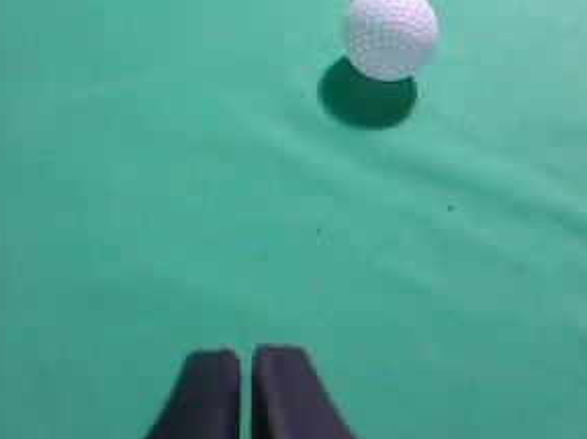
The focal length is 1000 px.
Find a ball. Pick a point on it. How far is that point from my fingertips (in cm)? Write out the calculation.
Where the fingertips would meet: at (254, 425), depth ≈ 12.0 cm
Ball: at (391, 27), depth ≈ 40.7 cm
Ahead = object depth - fingertip depth = 40.7 - 12.0 = 28.7 cm
Right of the fingertips ≈ 6.1 cm
Down from the fingertips ≈ -8.6 cm
Distance = √(ahead² + right² + down²) = √(28.7² + 6.1² + (-8.6)²) = 30.6 cm
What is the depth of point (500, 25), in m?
0.47
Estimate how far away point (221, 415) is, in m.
0.10
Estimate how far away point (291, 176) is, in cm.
39.4
